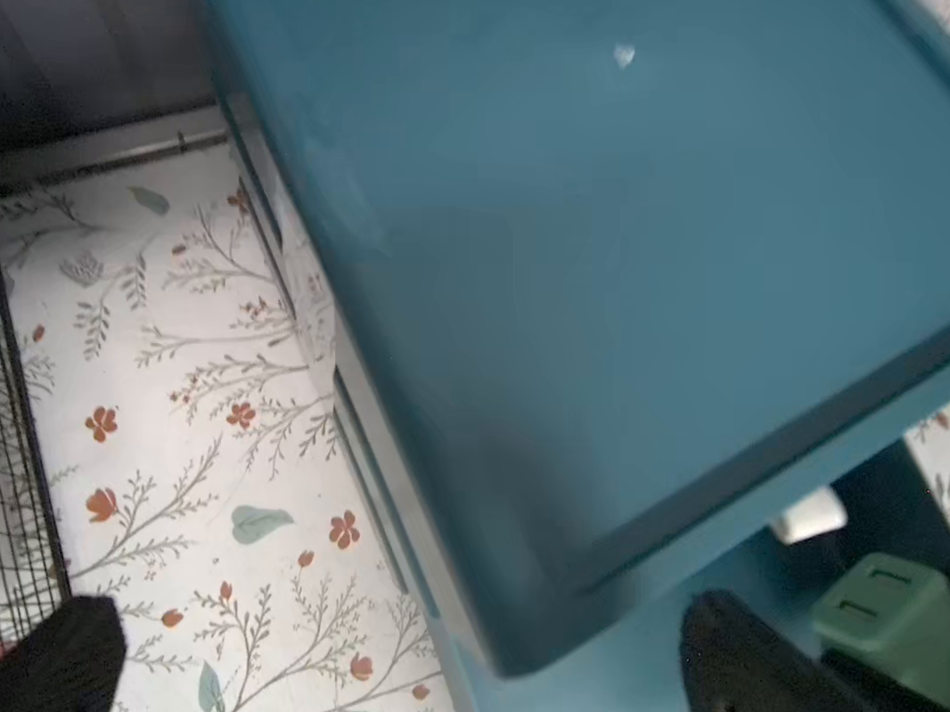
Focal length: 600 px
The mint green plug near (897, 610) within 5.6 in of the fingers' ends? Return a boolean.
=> false
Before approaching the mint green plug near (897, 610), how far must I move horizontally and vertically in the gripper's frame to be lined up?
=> 6.1 in to the right, 3.1 in down
